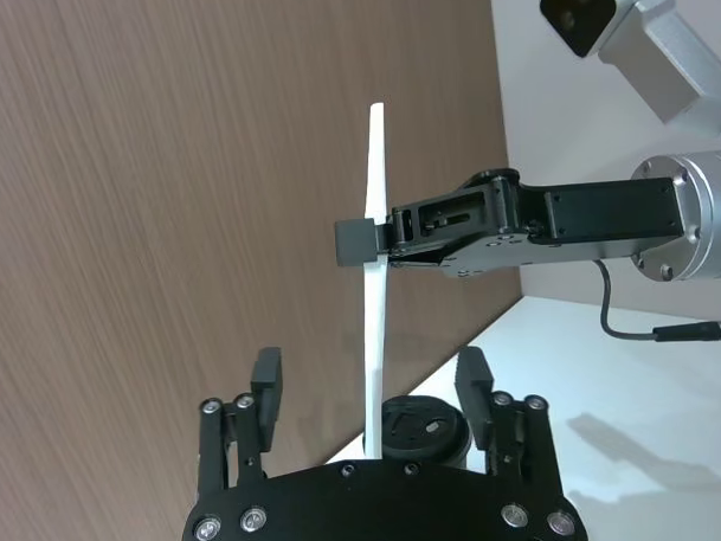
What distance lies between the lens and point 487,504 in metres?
0.118

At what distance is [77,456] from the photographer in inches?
13.27

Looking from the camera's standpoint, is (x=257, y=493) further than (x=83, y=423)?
No

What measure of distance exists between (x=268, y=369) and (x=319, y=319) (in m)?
0.329

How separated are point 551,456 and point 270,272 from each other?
0.342 meters

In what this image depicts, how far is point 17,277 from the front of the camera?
0.986 ft

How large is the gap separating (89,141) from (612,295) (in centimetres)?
71.2

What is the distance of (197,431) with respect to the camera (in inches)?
15.97

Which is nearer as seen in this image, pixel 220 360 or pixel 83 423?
pixel 83 423

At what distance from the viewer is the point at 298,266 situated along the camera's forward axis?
0.469 metres

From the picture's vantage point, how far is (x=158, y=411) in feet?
1.243

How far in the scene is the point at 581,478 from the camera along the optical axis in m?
0.431

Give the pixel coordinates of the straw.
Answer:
(377, 326)

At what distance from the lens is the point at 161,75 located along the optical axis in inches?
13.92

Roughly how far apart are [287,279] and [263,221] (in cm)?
6.4

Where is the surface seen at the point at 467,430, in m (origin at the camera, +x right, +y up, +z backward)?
(0.085, -0.128, -0.374)

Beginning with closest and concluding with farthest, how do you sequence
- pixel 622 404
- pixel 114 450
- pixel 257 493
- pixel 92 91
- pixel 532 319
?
pixel 257 493
pixel 92 91
pixel 114 450
pixel 622 404
pixel 532 319

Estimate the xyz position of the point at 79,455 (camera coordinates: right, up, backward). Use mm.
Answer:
(-208, -137, -338)
